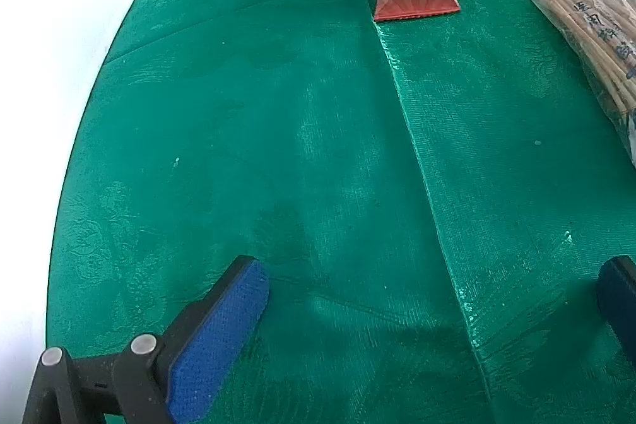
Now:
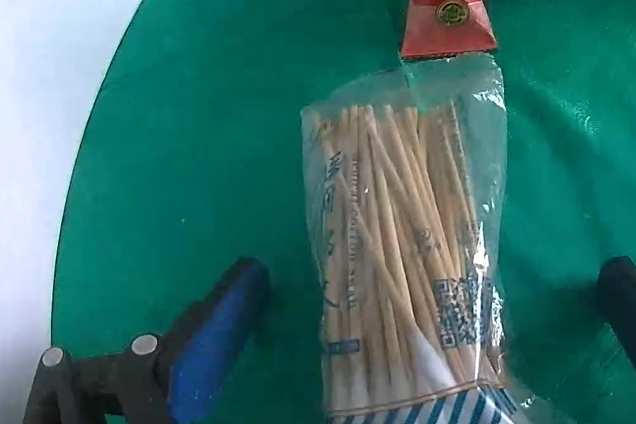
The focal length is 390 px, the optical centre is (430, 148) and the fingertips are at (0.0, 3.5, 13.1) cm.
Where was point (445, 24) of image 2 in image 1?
out of view
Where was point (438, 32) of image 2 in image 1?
out of view
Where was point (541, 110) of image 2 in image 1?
[500, 61]
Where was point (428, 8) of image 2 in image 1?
out of view
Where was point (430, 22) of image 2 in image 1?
out of view
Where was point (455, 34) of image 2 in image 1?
out of view
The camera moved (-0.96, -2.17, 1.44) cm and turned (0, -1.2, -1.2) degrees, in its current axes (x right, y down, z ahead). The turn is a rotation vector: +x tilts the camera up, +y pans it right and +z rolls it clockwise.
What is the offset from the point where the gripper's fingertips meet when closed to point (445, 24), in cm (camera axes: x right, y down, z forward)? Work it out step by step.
Match in image 1: out of view, so can't triangulate
Depth ≈ 15.7 cm
Right of the camera ≈ 0.6 cm
Down from the camera ≈ -5.2 cm
Offset = (right, down, depth) − fingertips = (0.6, -5.2, 15.7) − (0.0, 3.5, 13.1) = (0.6, -8.7, 2.6) cm
Is that point where the fingertips would close? no
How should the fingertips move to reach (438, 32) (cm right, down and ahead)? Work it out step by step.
Match in image 1: out of view, so can't triangulate
Depth ≈ 15.9 cm
Right of the camera ≈ 0.3 cm
Down from the camera ≈ -4.9 cm
Offset = (right, down, depth) − fingertips = (0.3, -4.9, 15.9) − (0.0, 3.5, 13.1) = (0.3, -8.4, 2.8) cm
Is that point where the fingertips would close? no
